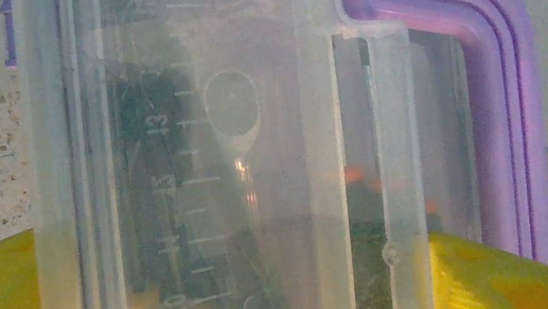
- Is the fingertip distance to the purple handle at (512, 213) shorter than 7 inches? Answer yes or no.
= Yes.
